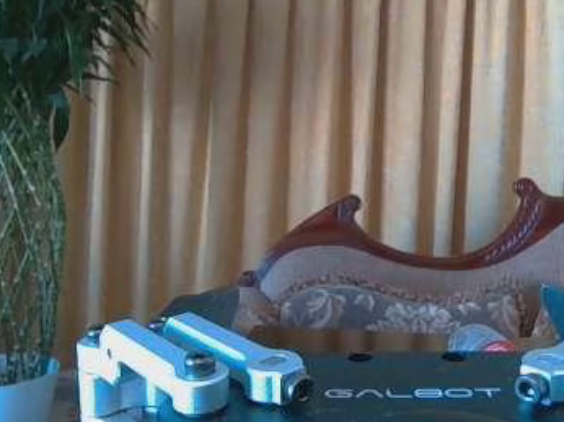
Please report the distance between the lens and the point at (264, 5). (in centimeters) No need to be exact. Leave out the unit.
257
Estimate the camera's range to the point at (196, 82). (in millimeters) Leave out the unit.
2638
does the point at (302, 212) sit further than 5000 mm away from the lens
No
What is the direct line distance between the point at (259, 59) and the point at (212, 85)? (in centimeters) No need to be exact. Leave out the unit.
22
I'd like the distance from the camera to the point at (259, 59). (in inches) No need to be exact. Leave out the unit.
102
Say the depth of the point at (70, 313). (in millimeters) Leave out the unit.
2770
